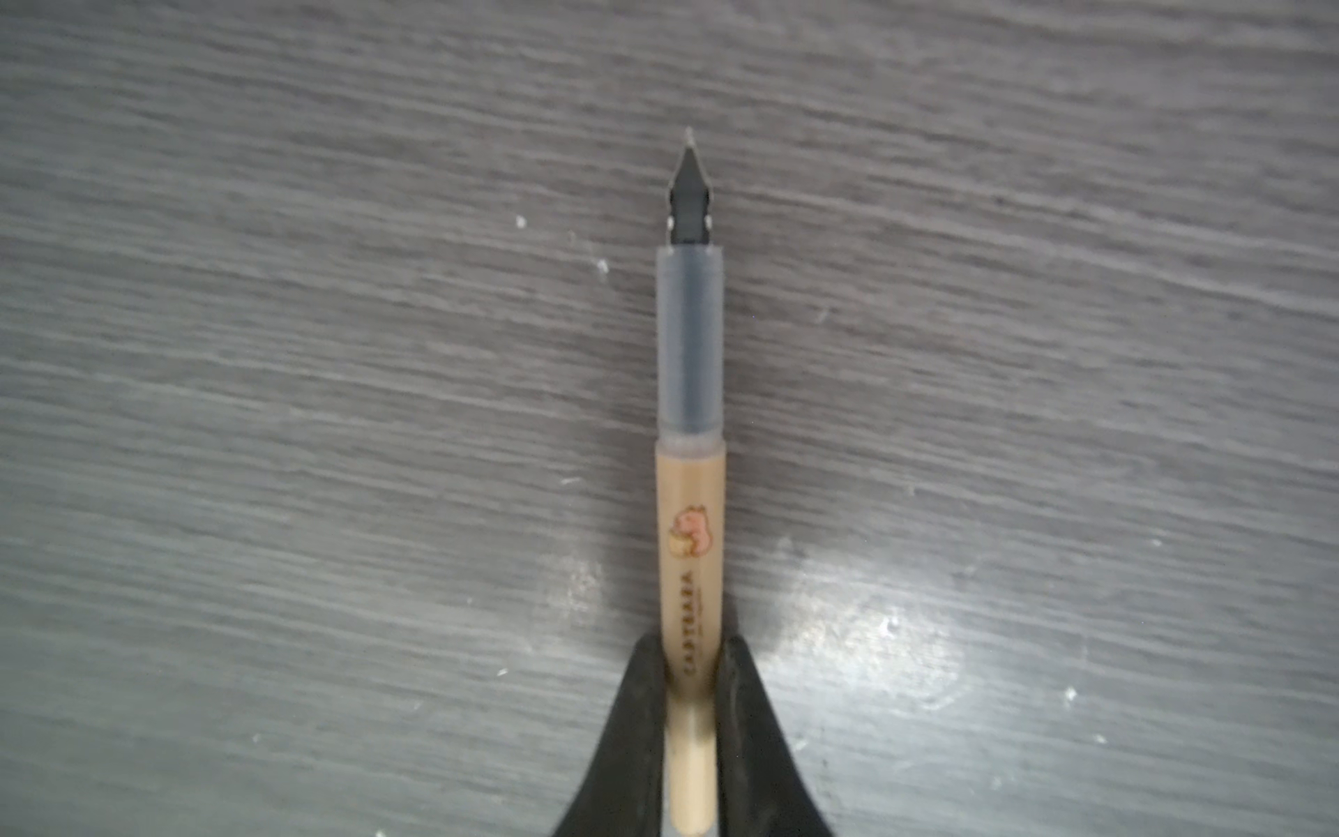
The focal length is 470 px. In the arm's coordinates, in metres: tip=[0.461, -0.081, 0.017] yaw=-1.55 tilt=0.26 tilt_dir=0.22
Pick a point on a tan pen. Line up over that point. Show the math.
Tan pen: pixel (690, 582)
Where the gripper would land: (682, 669)
Offset right in the image ≈ 0.001 m
Offset up in the image ≈ 0.023 m
Image right, in the arm's axes = (cos(yaw), sin(yaw)) = (cos(-1.55), sin(-1.55)) = (0.021, -1.000)
Image up, in the arm's axes = (-sin(yaw), cos(yaw)) = (1.000, 0.021)
Move = offset right × image right + offset up × image up = 0.001 × (0.021, -1.000) + 0.023 × (1.000, 0.021) = (0.023, -0.001) m
Goal = tip + move = (0.461, -0.081) + (0.023, -0.001) = (0.484, -0.082) m
Distance to move = √(0.023² + (-0.001)²) = 0.023 m
Lined up to begin with (within 0.02 m)? 0.023 ≥ 0.02, so no
